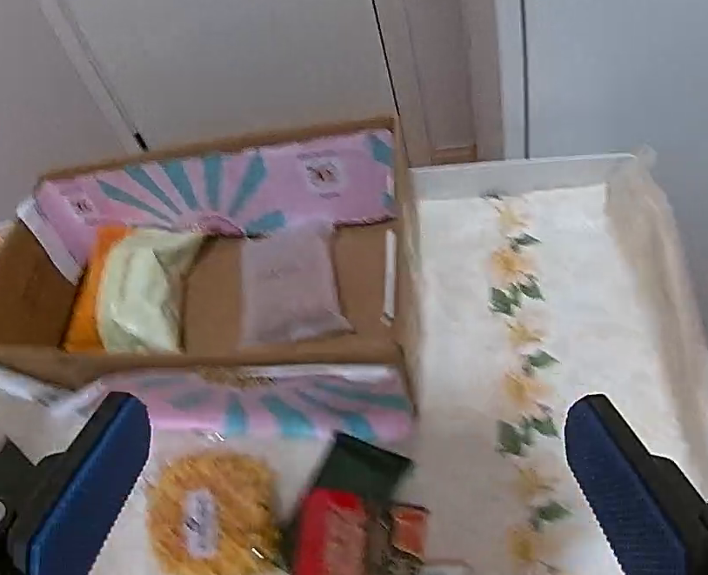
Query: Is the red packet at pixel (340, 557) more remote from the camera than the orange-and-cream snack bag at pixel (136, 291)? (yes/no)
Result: no
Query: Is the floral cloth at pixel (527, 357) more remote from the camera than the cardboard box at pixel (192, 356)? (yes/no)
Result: yes
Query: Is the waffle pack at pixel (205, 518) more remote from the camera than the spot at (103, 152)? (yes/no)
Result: no
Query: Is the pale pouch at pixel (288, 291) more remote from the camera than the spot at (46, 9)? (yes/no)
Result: no
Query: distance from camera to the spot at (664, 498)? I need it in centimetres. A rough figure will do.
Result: I'd say 7 cm.
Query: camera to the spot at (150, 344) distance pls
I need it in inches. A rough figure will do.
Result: The camera is 15 in from the spot at (150, 344).
